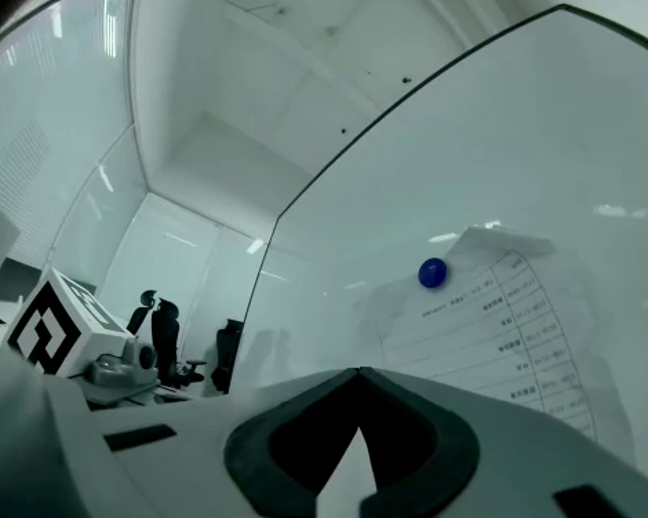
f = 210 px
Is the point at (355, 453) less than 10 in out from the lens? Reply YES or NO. YES
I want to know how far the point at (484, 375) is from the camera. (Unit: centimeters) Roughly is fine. 10
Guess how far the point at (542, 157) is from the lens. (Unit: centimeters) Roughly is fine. 11
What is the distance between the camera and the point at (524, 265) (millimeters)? 107
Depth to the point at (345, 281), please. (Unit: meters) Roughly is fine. 0.30
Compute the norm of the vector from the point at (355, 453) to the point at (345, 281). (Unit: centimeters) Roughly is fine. 22
